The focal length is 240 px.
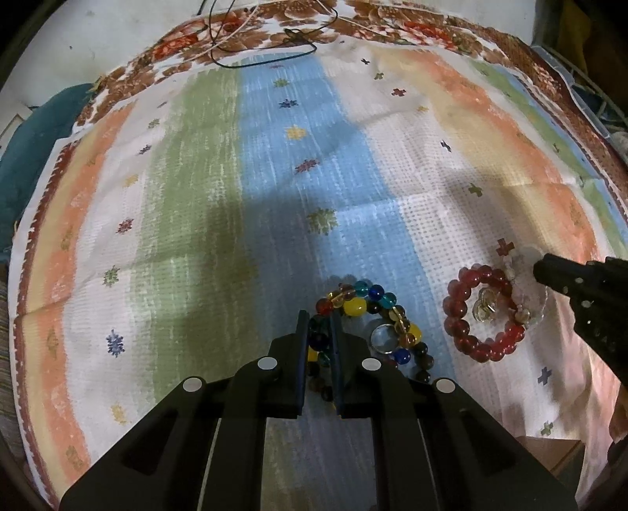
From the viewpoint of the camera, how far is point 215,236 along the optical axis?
171mm

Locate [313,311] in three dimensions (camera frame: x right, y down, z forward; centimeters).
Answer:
(-0.3, 3.3, 14.8)

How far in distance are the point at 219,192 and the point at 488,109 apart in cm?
39.3

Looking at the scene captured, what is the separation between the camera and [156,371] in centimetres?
12.8

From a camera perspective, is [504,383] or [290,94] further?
[290,94]

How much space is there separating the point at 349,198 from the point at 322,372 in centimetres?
12.3

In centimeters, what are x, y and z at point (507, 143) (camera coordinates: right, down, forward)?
(24.6, -15.1, 21.4)

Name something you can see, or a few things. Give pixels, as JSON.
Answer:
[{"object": "multicoloured bracelet", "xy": [369, 307]}]

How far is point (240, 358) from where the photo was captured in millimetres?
136

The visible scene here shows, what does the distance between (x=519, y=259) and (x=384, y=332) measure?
0.450 ft

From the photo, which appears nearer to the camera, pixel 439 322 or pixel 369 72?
pixel 439 322

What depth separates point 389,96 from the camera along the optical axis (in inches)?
9.45

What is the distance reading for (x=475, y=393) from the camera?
0.388 feet

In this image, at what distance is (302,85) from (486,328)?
0.33 meters

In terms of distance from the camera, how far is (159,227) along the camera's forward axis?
6.92 inches

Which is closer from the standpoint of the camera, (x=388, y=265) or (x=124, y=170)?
(x=388, y=265)

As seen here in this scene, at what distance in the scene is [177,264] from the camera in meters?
0.16

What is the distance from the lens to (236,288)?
15.5 centimetres
